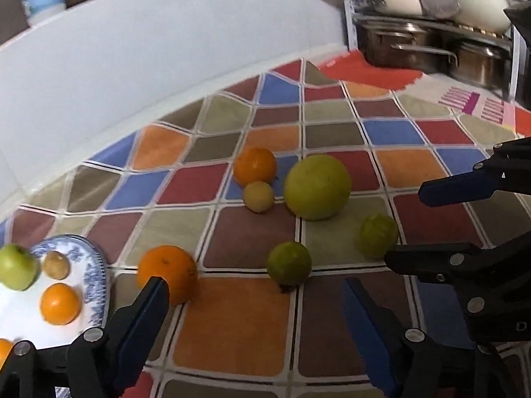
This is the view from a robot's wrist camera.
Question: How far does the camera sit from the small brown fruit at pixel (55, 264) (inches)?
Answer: Estimated at 8.0 in.

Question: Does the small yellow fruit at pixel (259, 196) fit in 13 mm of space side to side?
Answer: No

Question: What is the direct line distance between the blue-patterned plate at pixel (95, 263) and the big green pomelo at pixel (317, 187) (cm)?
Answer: That's roughly 19.1 cm.

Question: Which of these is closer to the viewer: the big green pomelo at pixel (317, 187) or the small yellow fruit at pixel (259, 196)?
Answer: That would be the big green pomelo.

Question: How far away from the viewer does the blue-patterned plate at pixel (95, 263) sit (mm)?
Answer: Roughly 205 mm.

